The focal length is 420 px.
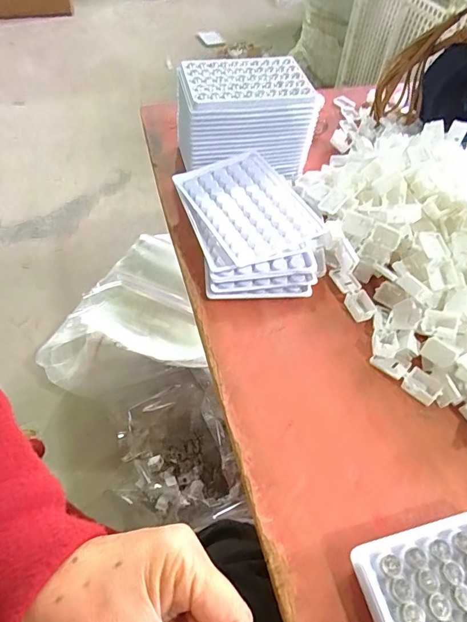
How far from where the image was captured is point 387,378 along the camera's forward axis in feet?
1.10

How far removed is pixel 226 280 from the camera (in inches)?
14.18

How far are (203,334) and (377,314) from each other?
0.15 m

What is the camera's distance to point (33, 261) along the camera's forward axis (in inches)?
41.46

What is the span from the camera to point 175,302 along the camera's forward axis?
2.625ft

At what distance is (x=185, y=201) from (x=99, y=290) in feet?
1.63

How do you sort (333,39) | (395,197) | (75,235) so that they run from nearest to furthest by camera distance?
1. (395,197)
2. (75,235)
3. (333,39)

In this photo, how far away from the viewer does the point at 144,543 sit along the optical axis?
0.669 feet

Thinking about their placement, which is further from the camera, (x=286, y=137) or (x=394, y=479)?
(x=286, y=137)

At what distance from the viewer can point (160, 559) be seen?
19.7 centimetres

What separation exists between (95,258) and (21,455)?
3.060 ft

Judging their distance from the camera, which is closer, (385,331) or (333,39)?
(385,331)

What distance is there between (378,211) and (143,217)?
923 mm

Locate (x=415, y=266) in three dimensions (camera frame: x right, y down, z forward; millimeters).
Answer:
(163, -40, 375)

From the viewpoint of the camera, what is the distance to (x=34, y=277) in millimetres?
1037

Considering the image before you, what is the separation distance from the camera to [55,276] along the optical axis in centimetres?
104.6

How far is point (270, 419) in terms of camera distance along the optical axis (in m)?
0.31

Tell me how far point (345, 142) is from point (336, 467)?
1.296 feet

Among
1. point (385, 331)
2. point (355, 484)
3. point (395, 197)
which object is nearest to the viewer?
point (355, 484)

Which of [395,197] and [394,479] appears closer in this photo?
[394,479]

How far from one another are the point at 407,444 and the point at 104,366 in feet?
1.86

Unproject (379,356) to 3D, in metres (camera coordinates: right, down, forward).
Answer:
(0.118, 0.037, 0.338)

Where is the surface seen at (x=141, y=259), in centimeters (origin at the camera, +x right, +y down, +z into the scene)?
(-18.5, -10.4, 84.6)
